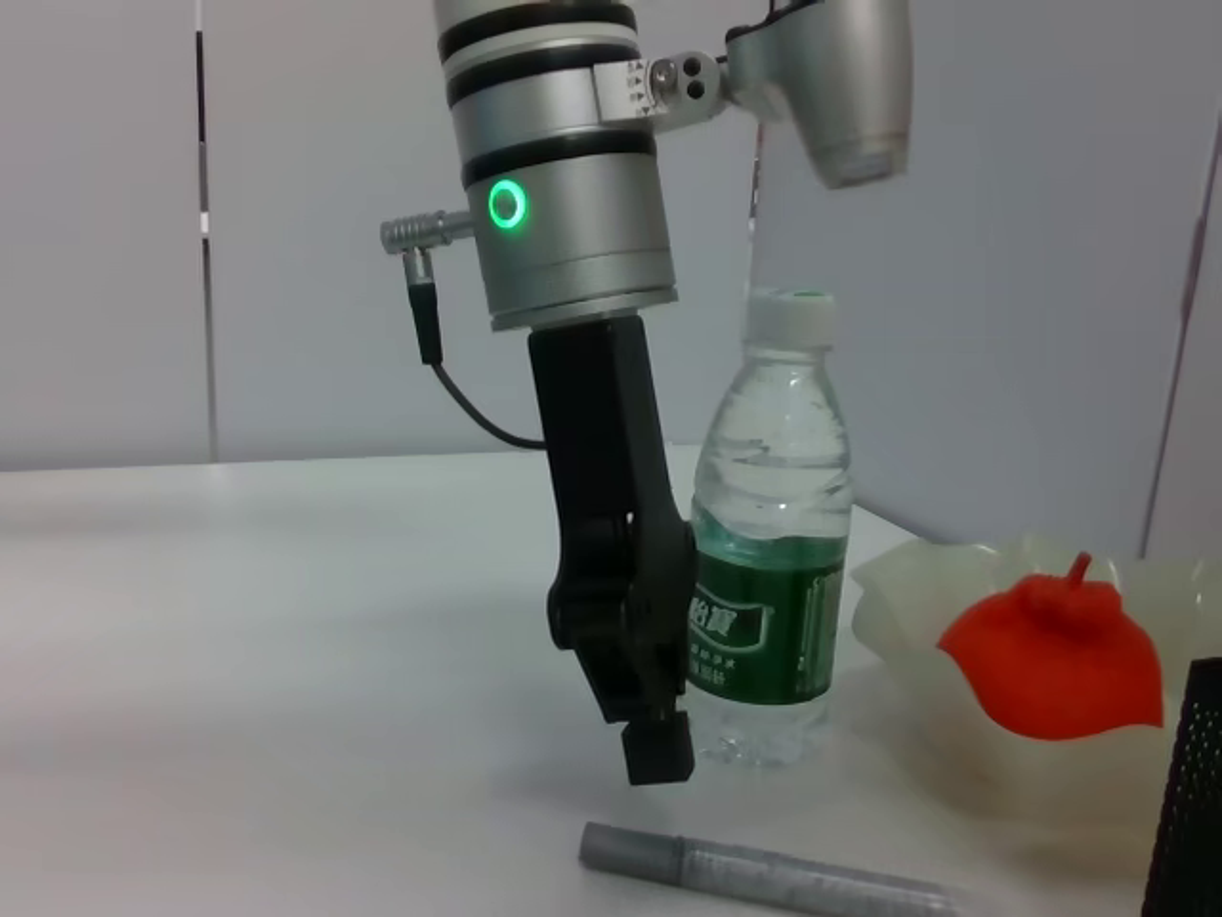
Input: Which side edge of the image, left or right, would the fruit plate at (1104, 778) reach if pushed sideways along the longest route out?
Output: left
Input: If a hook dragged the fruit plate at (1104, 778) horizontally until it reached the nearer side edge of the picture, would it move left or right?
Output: right
